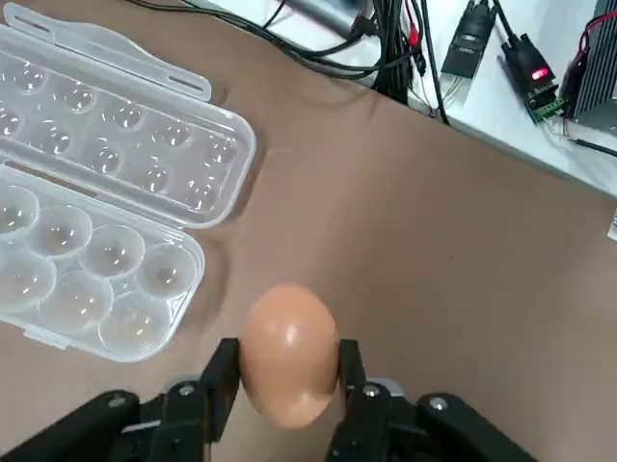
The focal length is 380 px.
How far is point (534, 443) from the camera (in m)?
0.342
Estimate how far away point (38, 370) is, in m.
0.320
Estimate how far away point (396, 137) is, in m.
0.363
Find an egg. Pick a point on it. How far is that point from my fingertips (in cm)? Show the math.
Where the fingertips would meet: at (290, 357), depth ≈ 15.6 cm
Egg: at (290, 336), depth ≈ 14.5 cm
Ahead = object depth - fingertip depth = 14.5 - 15.6 = -1.1 cm
Right of the fingertips ≈ 0.1 cm
Down from the fingertips ≈ -1.2 cm
Total distance = √(ahead² + right² + down²) = √((-1.1)² + 0.1² + (-1.2)²) = 1.6 cm
